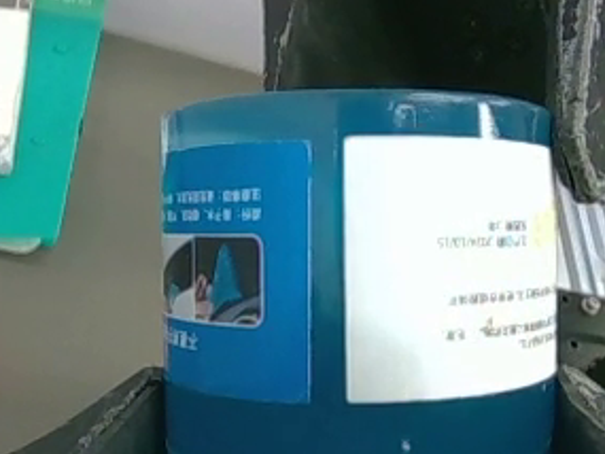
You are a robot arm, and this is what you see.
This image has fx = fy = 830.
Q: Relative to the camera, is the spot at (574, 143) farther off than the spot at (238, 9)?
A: nope
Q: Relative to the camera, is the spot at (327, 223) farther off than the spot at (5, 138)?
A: nope
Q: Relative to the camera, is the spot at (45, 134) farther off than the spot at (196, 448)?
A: yep
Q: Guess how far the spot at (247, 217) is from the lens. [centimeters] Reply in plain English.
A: Seen from the camera, the spot at (247, 217) lies at a depth of 11.3 cm.
